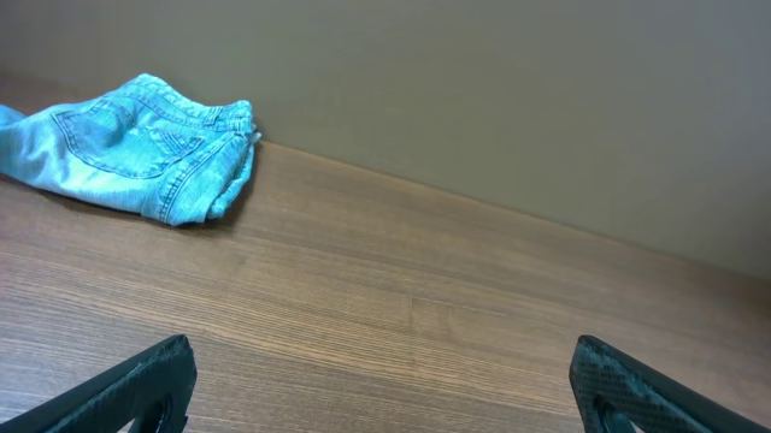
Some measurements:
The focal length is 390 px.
<question>What's the sideways correction so the jaws line up with the blue garment located at 137,150 (centimetres)?</question>
<answer>27.3 cm to the left.</answer>
<question>What's the camera's distance to the blue garment located at 137,150 (centimetres)?</question>
<answer>42.5 cm.</answer>
